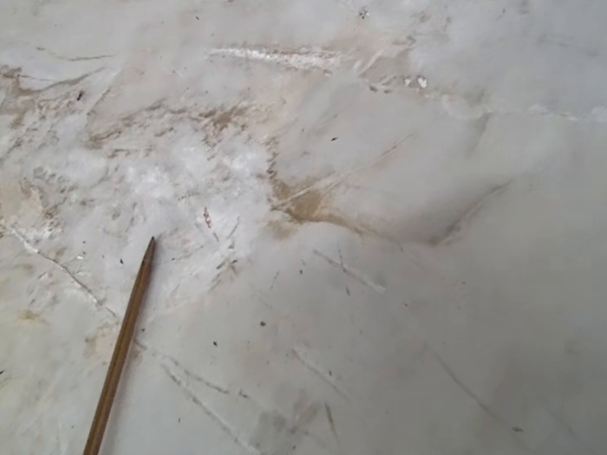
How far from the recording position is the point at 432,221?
20.0 centimetres

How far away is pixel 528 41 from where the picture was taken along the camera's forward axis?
21.4 centimetres

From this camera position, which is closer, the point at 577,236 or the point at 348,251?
the point at 577,236

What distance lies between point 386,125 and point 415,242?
0.048m

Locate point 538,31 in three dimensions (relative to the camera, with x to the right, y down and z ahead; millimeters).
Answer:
(88, -69, 215)

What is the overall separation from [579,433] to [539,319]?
0.031 metres

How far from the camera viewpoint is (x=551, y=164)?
193 mm

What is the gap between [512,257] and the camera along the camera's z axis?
18.6cm

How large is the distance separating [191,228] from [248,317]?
0.155 feet

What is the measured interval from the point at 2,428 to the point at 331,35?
201 mm

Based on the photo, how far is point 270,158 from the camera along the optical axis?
237mm

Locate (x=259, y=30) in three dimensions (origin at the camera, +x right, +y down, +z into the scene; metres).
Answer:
(-0.021, -0.087, 0.270)

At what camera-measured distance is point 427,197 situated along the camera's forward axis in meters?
0.205

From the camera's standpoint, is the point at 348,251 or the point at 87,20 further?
the point at 87,20

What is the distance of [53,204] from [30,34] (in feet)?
0.415

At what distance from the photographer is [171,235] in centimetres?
24.0

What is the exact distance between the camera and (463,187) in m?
0.201

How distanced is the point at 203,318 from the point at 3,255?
0.117 m

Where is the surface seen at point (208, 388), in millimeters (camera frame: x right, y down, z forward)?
(-33, 52, 207)

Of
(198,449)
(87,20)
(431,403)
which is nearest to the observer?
(431,403)

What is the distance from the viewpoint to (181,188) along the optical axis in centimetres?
24.8

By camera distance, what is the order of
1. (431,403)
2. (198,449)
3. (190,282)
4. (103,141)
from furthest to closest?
(103,141)
(190,282)
(198,449)
(431,403)

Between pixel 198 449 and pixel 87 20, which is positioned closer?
pixel 198 449
